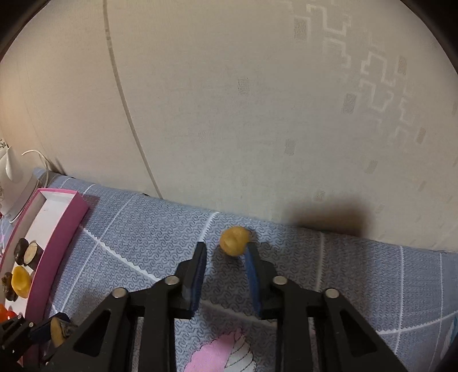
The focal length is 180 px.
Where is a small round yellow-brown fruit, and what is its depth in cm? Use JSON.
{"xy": [235, 240], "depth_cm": 13.3}
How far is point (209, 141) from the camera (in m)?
0.13
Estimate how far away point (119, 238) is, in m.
0.16
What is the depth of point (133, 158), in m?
0.18
